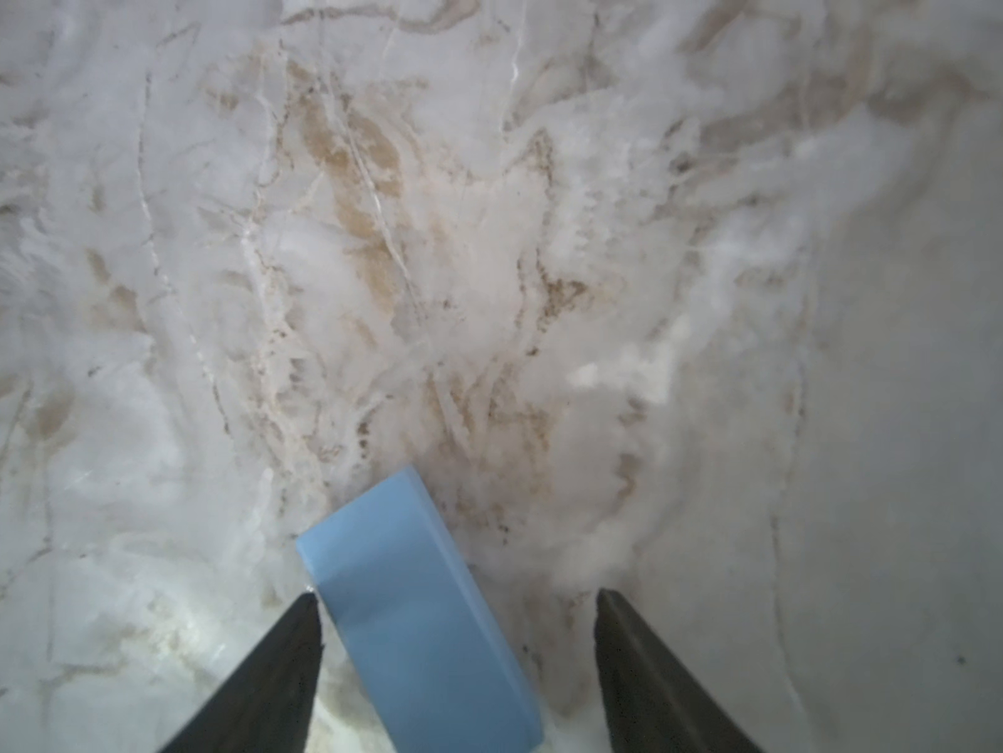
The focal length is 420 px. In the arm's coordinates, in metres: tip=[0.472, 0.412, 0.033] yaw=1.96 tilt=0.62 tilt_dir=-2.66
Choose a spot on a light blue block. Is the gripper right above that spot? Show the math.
Light blue block: at (450, 694)
Going straight down, the gripper lands at: (463, 615)
Error right in the image ~ -0.003 m
Error up in the image ~ -0.012 m
Image right, in the arm's axes = (cos(yaw), sin(yaw)) = (cos(1.96), sin(1.96)) = (-0.379, 0.925)
Image up, in the arm's axes = (-sin(yaw), cos(yaw)) = (-0.925, -0.379)
Move = error right * image right + error up * image up = -0.003 * (-0.379, 0.925) + (-0.012) * (-0.925, -0.379) = (0.012, 0.002) m
Target = tip + move = (0.472, 0.412) + (0.012, 0.002) = (0.484, 0.414) m
Distance to move = sqrt(0.012**2 + 0.002**2) = 0.012 m
Lined up (within 0.02 m)? 0.012 < 0.02, so yes
